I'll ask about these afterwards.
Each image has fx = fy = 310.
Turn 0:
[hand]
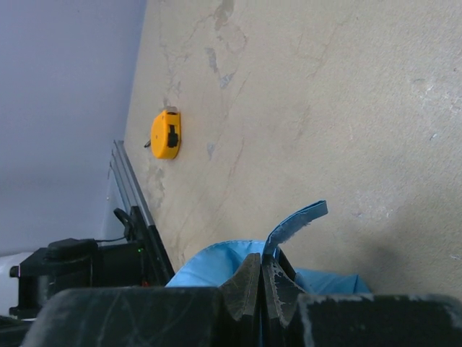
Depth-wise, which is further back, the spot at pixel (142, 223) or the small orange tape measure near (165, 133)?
spot at pixel (142, 223)

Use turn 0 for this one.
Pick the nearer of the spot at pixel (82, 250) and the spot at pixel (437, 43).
spot at pixel (437, 43)

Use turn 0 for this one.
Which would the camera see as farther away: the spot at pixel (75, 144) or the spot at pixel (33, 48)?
spot at pixel (75, 144)

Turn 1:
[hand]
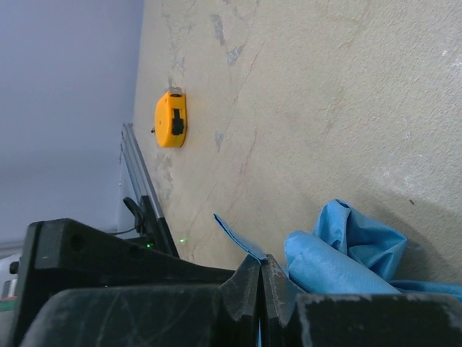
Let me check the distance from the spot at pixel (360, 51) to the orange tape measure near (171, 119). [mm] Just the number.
235

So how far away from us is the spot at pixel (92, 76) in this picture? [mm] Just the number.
561

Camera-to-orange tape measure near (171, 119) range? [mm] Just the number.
340

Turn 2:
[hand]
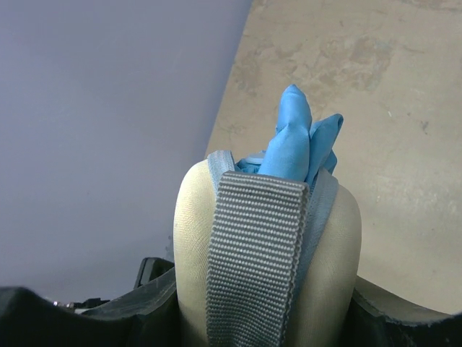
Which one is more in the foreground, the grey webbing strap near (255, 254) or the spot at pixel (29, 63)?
grey webbing strap near (255, 254)

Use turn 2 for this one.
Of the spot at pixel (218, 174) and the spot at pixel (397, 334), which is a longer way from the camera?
spot at pixel (218, 174)

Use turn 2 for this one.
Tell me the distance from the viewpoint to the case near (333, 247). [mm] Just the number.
86

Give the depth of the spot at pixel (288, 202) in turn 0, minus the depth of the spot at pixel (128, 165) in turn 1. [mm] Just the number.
-395

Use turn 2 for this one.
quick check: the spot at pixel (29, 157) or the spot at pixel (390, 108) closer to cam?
spot at pixel (390, 108)

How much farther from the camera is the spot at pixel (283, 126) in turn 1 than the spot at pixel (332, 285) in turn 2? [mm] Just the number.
111

